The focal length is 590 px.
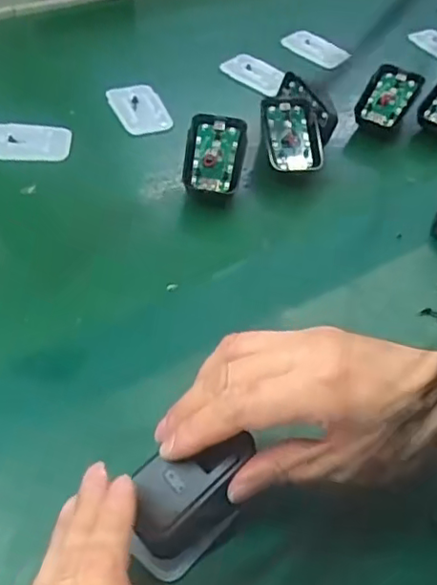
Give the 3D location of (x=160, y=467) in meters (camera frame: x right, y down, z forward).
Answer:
(-0.027, 0.081, 0.273)

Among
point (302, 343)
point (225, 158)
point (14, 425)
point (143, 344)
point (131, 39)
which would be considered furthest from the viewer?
point (131, 39)

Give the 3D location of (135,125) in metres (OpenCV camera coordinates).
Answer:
(-0.072, -0.143, 0.506)

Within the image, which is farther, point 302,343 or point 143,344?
point 143,344

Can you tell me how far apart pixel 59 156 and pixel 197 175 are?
0.115 m

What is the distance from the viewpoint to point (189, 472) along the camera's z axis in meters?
0.270

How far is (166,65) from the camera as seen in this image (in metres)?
0.647

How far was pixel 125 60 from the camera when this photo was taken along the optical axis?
2.108 feet

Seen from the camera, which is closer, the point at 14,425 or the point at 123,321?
the point at 14,425

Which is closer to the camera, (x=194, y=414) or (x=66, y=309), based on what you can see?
(x=194, y=414)

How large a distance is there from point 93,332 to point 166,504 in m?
0.129

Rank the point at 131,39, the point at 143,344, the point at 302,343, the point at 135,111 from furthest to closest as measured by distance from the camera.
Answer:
1. the point at 131,39
2. the point at 135,111
3. the point at 143,344
4. the point at 302,343

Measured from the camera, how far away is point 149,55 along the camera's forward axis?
642mm

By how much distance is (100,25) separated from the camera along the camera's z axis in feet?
2.040

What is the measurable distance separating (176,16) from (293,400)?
1.749 ft

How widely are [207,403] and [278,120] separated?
30.0 cm

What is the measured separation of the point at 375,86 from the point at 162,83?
0.239 metres

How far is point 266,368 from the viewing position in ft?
0.831

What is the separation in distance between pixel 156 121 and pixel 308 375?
341 mm

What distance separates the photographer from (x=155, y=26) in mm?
632

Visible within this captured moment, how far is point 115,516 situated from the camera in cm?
23.2

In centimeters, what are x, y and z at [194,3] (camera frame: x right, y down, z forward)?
(-2.7, -32.0, 65.5)

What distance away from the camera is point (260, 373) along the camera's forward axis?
0.253 m
